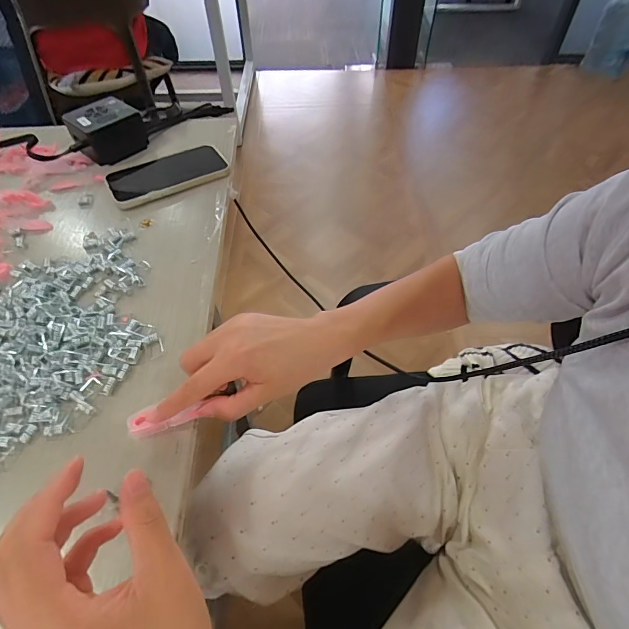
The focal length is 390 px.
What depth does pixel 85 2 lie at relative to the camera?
41.22 inches

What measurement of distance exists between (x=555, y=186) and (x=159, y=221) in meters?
2.080

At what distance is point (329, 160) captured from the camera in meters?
1.836

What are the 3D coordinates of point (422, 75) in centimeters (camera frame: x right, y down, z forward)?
(62.5, -138.8, 226.3)

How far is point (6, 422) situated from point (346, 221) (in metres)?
1.500

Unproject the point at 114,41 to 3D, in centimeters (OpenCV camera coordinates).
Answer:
(-59.8, -81.7, 116.6)

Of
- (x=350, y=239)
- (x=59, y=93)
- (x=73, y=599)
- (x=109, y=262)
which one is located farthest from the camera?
(x=350, y=239)

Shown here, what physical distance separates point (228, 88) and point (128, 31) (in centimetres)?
71.1

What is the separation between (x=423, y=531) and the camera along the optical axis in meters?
0.412

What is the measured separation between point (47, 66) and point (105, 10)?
29.4cm

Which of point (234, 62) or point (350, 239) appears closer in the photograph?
point (350, 239)

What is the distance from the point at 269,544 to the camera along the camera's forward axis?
31.6cm

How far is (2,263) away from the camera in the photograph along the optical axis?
0.397m

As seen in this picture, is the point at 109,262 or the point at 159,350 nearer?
the point at 159,350

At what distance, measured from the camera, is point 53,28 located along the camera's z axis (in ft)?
3.662

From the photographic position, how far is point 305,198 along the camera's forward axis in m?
1.689

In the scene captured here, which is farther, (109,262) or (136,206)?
(136,206)

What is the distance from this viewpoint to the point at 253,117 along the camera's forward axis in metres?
1.972

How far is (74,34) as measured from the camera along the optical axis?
1.134m

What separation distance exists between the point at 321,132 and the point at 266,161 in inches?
18.66

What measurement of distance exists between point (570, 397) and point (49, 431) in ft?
1.220

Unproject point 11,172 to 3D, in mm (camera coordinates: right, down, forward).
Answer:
(-385, -181, 496)

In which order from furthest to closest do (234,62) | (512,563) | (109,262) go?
(234,62) > (109,262) > (512,563)
